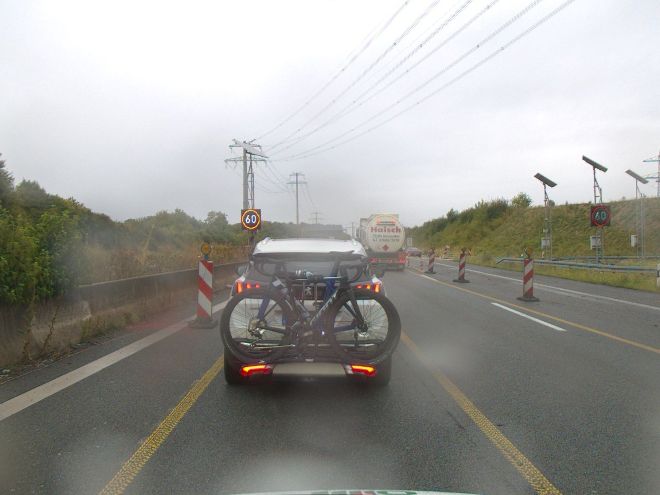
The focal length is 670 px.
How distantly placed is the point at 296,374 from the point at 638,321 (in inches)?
415

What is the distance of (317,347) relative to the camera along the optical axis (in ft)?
20.5

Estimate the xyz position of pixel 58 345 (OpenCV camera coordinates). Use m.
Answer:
(-3.79, 1.30, 9.29)

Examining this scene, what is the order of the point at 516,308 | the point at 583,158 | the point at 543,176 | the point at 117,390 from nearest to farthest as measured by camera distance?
the point at 117,390
the point at 516,308
the point at 583,158
the point at 543,176

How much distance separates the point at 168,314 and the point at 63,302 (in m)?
4.70

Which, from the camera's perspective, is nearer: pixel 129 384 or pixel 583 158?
pixel 129 384

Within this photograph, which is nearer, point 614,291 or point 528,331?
point 528,331

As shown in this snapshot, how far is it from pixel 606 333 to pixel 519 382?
204 inches

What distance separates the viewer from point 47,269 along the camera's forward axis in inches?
351

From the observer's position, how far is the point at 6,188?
67.7 metres

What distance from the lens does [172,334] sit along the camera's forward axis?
11347 millimetres

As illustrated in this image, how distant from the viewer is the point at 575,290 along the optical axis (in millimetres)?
23273

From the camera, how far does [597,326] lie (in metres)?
13.1

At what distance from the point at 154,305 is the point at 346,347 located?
29.2 feet

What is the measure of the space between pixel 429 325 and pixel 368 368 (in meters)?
7.06

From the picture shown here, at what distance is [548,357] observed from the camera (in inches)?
363

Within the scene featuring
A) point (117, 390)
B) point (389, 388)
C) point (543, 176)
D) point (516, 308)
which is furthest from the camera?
point (543, 176)

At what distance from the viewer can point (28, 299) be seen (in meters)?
8.44

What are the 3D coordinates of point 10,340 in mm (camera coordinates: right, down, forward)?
(-3933, 1098, 8199)

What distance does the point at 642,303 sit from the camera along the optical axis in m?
18.2

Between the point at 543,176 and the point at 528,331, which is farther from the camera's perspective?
the point at 543,176

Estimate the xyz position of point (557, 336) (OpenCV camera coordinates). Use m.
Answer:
(3.83, 1.43, 11.22)

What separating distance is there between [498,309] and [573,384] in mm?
8635
